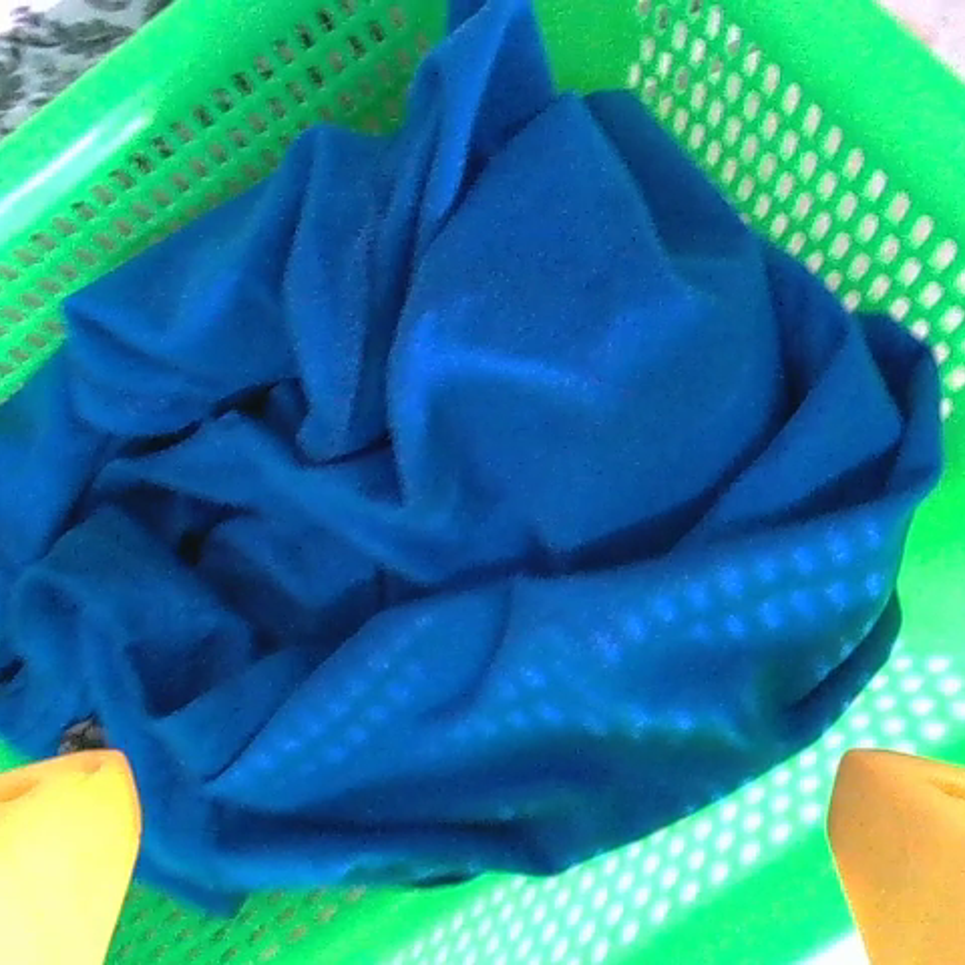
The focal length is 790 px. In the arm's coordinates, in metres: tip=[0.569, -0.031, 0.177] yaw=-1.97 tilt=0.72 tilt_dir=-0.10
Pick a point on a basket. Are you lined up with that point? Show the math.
Basket: at (841, 181)
Where the gripper would land if lowered straight down: (586, 731)
Error right in the image: about 0.067 m
Error up in the image: about 0.125 m
Image right, in the arm's axes = (cos(yaw), sin(yaw)) = (cos(-1.97), sin(-1.97)) = (-0.389, -0.921)
Image up, in the arm's axes = (-sin(yaw), cos(yaw)) = (0.921, -0.389)
Move = error right * image right + error up * image up = 0.067 * (-0.389, -0.921) + 0.125 * (0.921, -0.389) = (0.089, -0.110) m
New position = tip + move = (0.569, -0.031) + (0.089, -0.110) = (0.658, -0.141) m
Length of the move = sqrt(0.089^2 + (-0.110)^2) = 0.141 m
Lined up (within 0.02 m)? 0.141 >= 0.02, so no
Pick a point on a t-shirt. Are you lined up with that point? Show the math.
T-shirt: at (499, 485)
Where the gripper would land if lowered straight down: (586, 731)
Error right in the image: about -0.015 m
Error up in the image: about 0.057 m
Image right, in the arm's axes = (cos(yaw), sin(yaw)) = (cos(-1.97), sin(-1.97)) = (-0.389, -0.921)
Image up, in the arm's axes = (-sin(yaw), cos(yaw)) = (0.921, -0.389)
Move = error right * image right + error up * image up = -0.015 * (-0.389, -0.921) + 0.057 * (0.921, -0.389) = (0.058, -0.008) m
New position = tip + move = (0.569, -0.031) + (0.058, -0.008) = (0.627, -0.039) m
Length of the move = sqrt(0.058^2 + (-0.008)^2) = 0.059 m
Lined up (within 0.02 m)? 0.059 >= 0.02, so no
